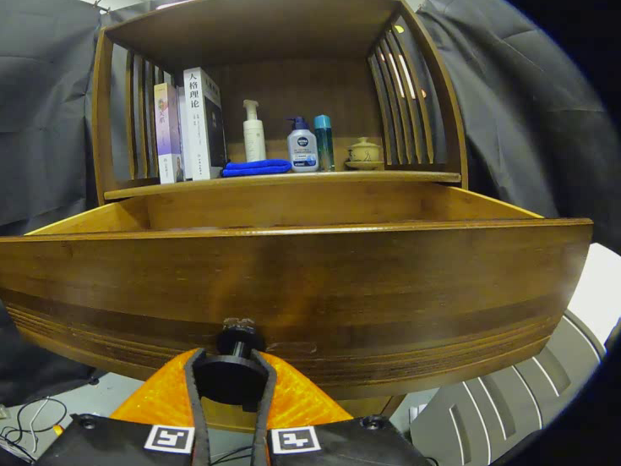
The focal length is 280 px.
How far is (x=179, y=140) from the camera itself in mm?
471

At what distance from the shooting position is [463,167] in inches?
13.05

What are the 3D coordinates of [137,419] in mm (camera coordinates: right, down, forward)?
(-52, 72, 58)

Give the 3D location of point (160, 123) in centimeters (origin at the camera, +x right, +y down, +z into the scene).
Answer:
(-26.7, -24.5, 43.1)

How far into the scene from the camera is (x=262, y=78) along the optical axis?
1.994 feet

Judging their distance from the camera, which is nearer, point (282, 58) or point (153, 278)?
point (153, 278)

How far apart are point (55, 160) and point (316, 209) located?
882 mm

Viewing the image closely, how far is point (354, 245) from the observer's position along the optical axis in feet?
0.442

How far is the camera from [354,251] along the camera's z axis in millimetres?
136

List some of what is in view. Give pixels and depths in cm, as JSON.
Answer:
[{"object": "pulled-out drawer", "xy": [280, 284], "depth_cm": 13.9}, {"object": "dark knob", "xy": [234, 374], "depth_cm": 10.9}]

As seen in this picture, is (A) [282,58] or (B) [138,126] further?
(A) [282,58]

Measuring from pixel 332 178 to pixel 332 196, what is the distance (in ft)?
0.206

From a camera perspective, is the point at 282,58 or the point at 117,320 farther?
the point at 282,58

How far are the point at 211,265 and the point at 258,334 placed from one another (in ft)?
0.173

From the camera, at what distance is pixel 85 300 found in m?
0.133

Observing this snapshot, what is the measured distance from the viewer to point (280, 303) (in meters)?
0.142

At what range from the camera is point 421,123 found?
43.0 cm

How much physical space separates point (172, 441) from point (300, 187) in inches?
15.13
